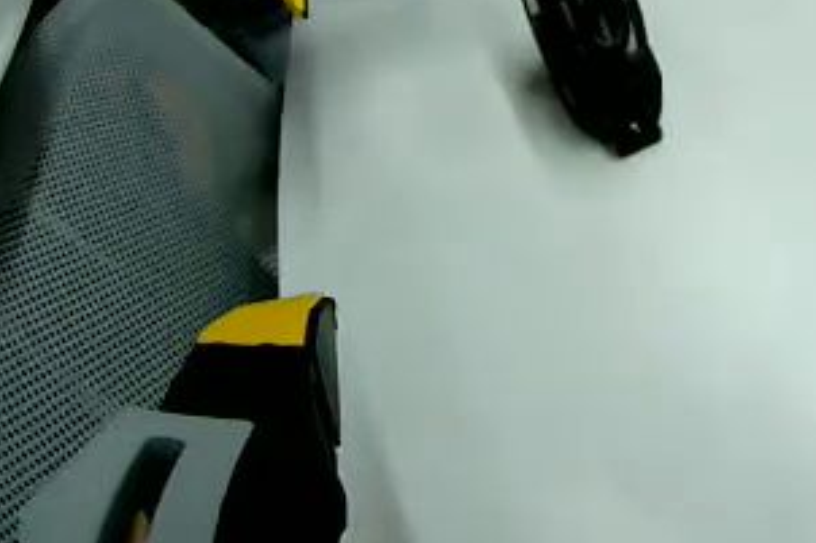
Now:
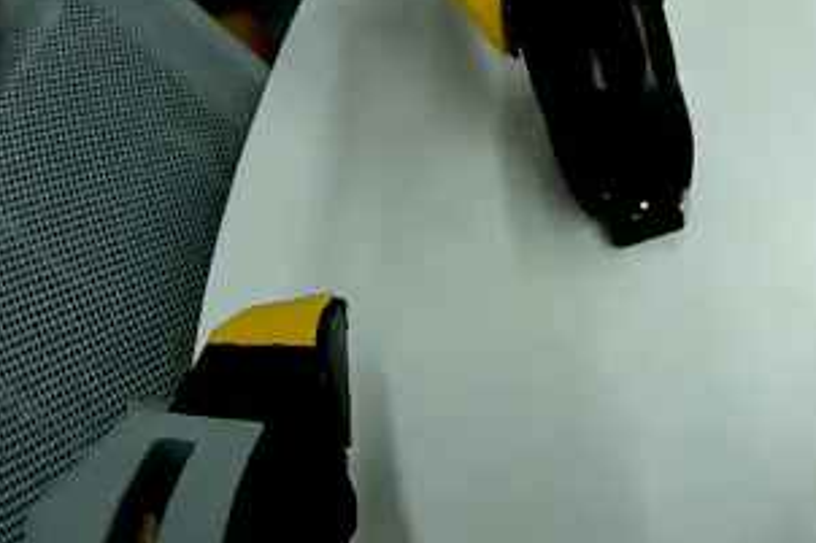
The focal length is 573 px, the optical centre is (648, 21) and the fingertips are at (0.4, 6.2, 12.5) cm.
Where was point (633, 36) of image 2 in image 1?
[622, 9]
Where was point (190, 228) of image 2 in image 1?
[226, 228]
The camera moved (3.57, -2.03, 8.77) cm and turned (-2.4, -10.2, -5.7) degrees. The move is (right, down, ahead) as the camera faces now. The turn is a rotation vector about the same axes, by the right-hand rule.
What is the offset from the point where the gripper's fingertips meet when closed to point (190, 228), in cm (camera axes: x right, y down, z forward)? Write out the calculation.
Match in image 1: (226, 228)
Lens distortion: too large to triangulate
Depth by eye ≈ 20.6 cm
Right of the camera ≈ -23.1 cm
Down from the camera ≈ 10.5 cm
Offset = (right, down, depth) - fingertips = (-23.1, 10.5, 20.6) - (0.4, 6.2, 12.5) = (-23.5, 4.3, 8.1) cm
Between the fingers? no
